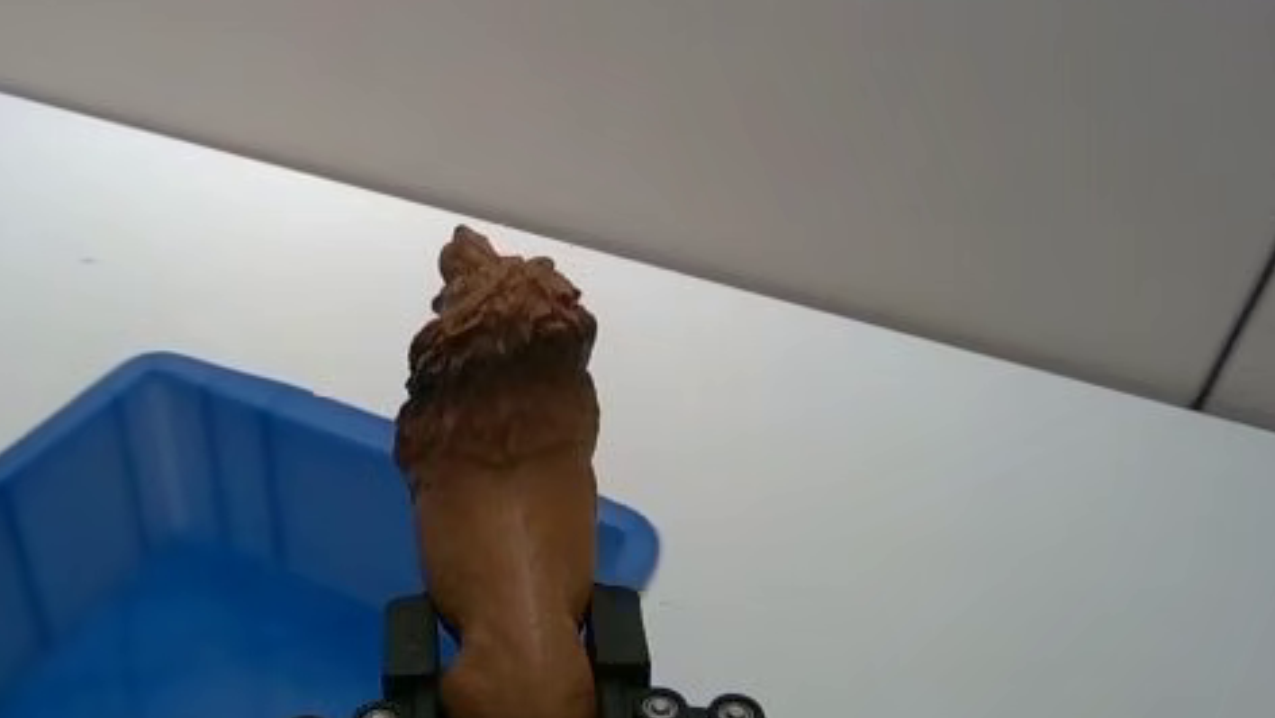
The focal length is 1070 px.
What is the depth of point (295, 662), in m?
0.325
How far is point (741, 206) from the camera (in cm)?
51.2
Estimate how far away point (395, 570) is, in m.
0.333
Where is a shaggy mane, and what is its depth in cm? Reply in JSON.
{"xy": [506, 322], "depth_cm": 16.6}
